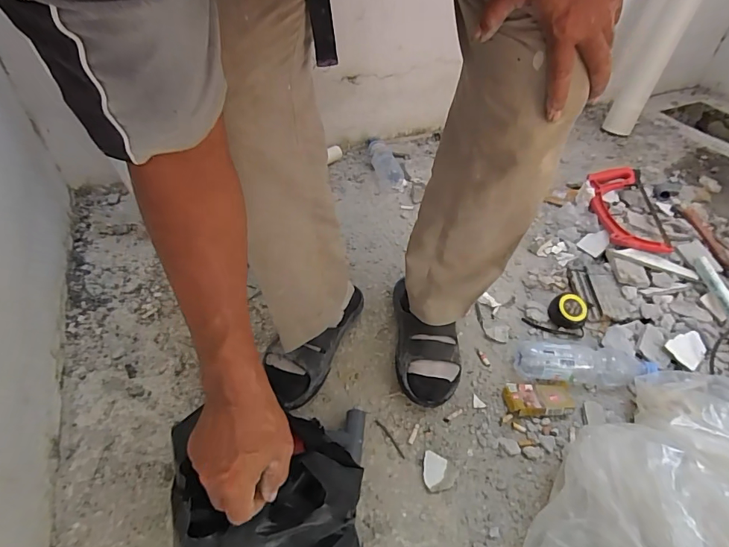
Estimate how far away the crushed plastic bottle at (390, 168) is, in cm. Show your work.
Edges: (375, 139), (397, 191)
Actual size ~ 16.2 cm
Apparent size = sqrt((397 - 375)**2 + (191 - 139)**2) = 56 px
Focal length ~ 430 px
Distance from the camera = focal length * actual size / apparent size = 430 * 16.2 / 56 = 124.4 cm
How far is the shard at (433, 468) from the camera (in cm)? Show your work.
Edges: (437, 454), (428, 490)
Actual size ~ 5.6 cm
Apparent size = sqrt((437 - 428)**2 + (490 - 454)**2) = 37 px
Distance from the camera = focal length * actual size / apparent size = 430 * 5.6 / 37 = 65.1 cm
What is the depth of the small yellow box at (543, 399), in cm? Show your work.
Edges: (503, 400), (573, 399)
Actual size ~ 12.2 cm
Apparent size = sqrt((573 - 503)**2 + (400 - 399)**2) = 70 px
Distance from the camera = focal length * actual size / apparent size = 430 * 12.2 / 70 = 74.9 cm
